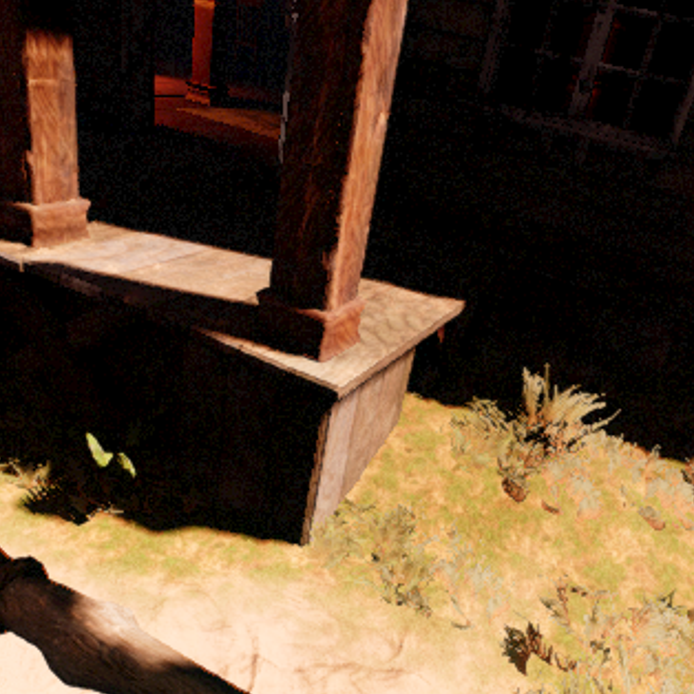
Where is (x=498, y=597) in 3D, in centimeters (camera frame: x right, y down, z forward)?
(70, 117, 311)

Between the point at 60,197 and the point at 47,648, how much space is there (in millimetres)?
2649

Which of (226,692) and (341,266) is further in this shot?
(341,266)

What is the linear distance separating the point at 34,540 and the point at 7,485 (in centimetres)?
44

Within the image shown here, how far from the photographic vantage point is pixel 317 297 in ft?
9.84

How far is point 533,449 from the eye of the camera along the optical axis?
3.88 m

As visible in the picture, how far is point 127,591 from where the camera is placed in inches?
117

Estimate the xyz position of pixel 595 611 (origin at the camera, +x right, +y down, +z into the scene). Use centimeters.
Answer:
(112, 120, 300)

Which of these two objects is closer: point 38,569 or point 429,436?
point 38,569

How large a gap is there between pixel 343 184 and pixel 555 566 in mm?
2106

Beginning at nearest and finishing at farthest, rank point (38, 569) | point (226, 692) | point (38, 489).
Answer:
point (226, 692) < point (38, 569) < point (38, 489)

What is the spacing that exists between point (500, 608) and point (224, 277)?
2145mm

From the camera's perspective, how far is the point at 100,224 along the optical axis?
4195 millimetres

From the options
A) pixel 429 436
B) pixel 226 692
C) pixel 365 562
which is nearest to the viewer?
pixel 226 692

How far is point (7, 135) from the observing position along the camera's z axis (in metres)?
3.59

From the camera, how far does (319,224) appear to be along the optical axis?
2895 millimetres

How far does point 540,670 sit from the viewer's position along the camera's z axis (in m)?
2.64

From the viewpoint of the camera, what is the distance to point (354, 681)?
269 cm

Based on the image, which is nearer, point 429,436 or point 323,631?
point 323,631

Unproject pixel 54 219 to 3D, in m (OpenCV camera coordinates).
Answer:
(-1.45, -0.60, 3.76)

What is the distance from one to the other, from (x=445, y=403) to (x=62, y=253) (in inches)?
89.3

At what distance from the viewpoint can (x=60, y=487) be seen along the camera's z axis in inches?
137

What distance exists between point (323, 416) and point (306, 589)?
80 centimetres
